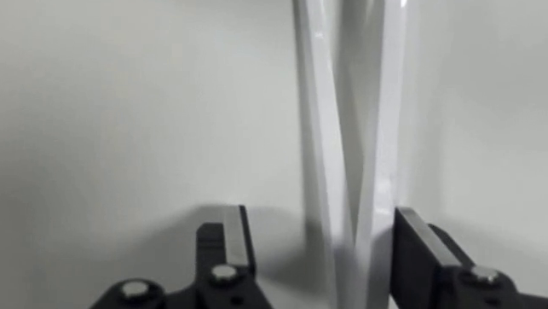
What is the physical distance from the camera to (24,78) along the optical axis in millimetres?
156

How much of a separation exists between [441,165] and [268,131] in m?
0.048

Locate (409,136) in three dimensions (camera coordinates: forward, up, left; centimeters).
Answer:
(16.5, 0.5, -3.6)

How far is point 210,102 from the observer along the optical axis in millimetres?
160

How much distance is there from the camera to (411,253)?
153mm

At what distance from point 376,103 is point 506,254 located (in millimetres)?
59

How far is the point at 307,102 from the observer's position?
161mm

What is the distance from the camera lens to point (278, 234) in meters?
0.171

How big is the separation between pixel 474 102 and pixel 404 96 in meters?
0.018

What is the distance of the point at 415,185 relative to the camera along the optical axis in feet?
0.554

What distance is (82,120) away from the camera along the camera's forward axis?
160 mm

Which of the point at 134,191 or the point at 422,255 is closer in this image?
the point at 422,255

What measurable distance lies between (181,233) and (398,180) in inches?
2.50

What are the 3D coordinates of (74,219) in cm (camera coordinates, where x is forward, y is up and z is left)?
(16.8, -1.9, 6.0)

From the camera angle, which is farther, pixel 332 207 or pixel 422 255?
pixel 332 207

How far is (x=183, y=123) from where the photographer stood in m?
0.162

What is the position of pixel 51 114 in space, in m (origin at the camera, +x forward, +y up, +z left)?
(0.159, 0.011, 0.063)

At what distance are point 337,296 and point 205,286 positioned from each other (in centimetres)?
6.7

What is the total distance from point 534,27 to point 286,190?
0.076 meters

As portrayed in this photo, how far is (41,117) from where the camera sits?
159mm
